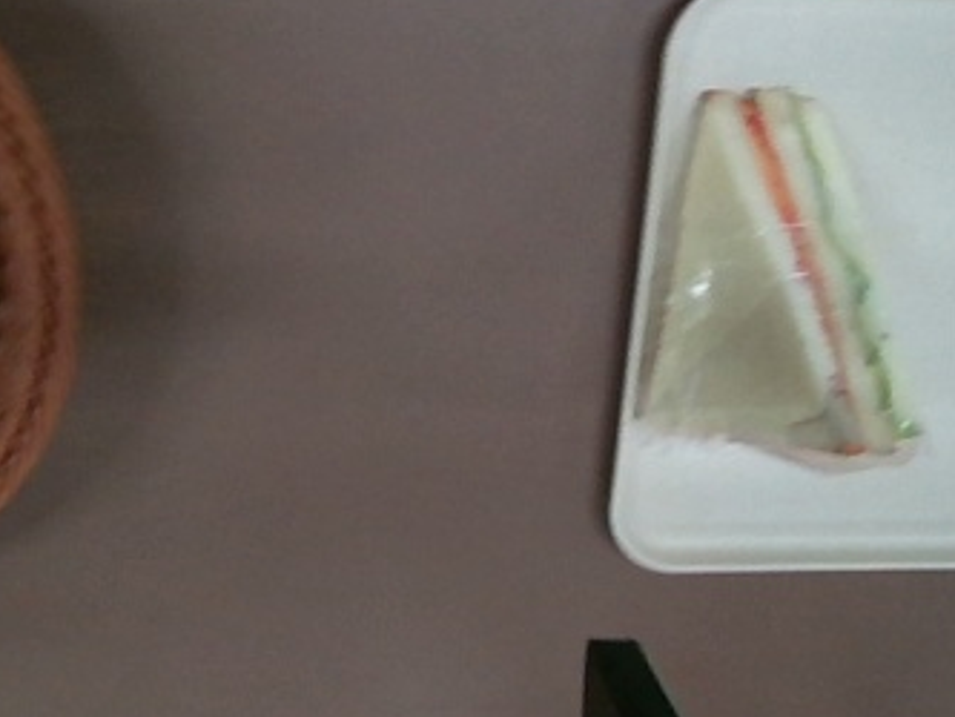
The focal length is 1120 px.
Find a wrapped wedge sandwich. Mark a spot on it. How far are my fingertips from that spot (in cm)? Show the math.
Where the fingertips would meet: at (266, 655), depth ≈ 16.3 cm
Wrapped wedge sandwich: at (778, 279), depth ≈ 41.0 cm
Ahead = object depth − fingertip depth = 41.0 − 16.3 = 24.7 cm
Right of the fingertips ≈ 17.1 cm
Down from the fingertips ≈ -6.0 cm
Total distance = √(ahead² + right² + down²) = √(24.7² + 17.1² + (-6.0)²) = 30.6 cm
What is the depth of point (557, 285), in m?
0.473
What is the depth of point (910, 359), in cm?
49.0
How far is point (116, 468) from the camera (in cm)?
49.1
